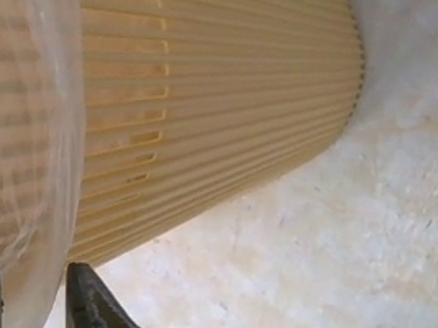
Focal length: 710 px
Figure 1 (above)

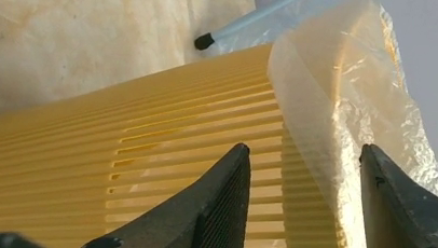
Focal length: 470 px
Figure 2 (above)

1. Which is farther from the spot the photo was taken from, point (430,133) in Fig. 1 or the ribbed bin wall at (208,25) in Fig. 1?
Point (430,133) in Fig. 1
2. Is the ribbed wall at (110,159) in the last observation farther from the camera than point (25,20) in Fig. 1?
Yes
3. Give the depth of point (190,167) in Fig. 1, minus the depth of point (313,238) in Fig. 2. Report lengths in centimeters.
4.9 cm
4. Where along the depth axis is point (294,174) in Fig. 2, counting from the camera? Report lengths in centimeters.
17.6 cm
